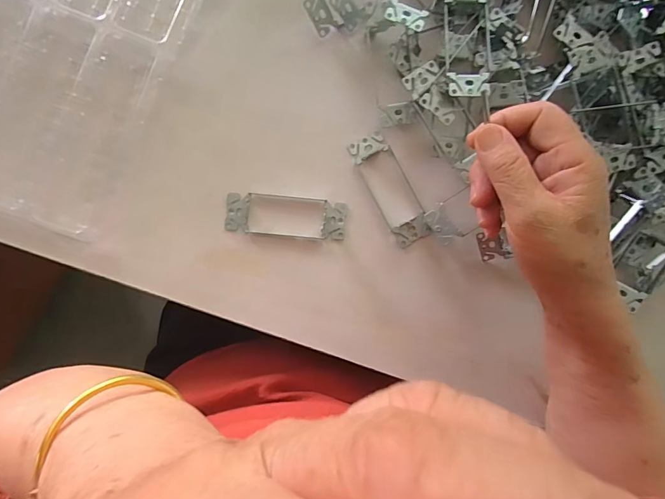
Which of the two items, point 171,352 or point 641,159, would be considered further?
point 171,352

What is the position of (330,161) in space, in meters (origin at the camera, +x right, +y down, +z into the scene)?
(-0.001, -0.080, 0.349)

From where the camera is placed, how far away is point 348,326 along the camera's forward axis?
349 millimetres

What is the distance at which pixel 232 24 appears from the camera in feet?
1.132

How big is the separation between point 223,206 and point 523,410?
12.84 inches

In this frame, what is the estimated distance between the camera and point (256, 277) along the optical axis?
347mm

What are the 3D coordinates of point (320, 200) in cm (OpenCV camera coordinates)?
(-1.1, -4.4, 34.7)

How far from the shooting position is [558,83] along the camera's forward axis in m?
0.316

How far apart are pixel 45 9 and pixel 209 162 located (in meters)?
0.181

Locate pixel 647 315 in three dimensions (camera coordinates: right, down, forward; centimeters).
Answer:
(30.1, 6.3, 36.1)

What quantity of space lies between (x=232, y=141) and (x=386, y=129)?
0.459 feet

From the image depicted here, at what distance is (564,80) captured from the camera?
31.6cm

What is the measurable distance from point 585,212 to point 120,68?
1.249 ft

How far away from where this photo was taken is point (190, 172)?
0.342 meters

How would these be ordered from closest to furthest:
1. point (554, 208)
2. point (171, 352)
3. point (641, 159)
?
point (554, 208) < point (641, 159) < point (171, 352)

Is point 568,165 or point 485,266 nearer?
point 568,165

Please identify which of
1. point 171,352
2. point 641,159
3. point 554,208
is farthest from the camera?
point 171,352

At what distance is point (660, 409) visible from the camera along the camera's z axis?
0.870ft

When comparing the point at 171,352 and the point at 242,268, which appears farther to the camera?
the point at 171,352

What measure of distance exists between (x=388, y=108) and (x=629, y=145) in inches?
8.10

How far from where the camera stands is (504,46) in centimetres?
32.5

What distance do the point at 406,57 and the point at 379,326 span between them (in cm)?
24.2

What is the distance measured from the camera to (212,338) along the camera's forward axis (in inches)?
16.92
